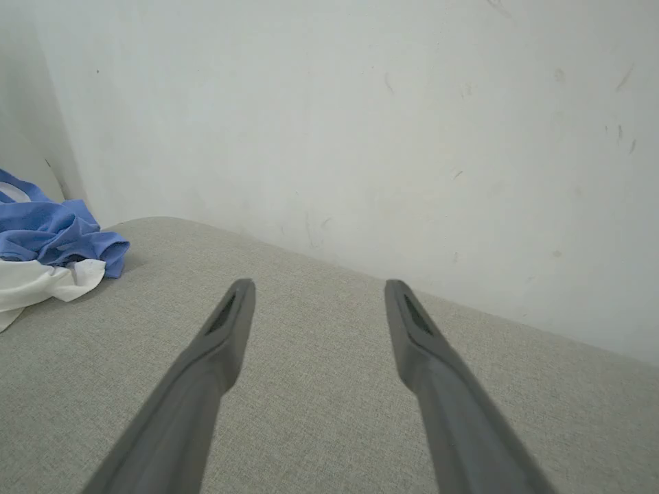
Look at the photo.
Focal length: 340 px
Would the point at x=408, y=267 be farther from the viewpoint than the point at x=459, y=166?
Yes
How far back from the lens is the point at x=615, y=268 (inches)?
17.1
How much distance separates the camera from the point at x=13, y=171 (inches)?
32.9
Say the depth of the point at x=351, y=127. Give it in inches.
20.8
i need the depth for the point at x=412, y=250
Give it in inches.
22.0
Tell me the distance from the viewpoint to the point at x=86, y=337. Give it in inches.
12.0
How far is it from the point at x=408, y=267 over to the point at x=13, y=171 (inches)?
39.4
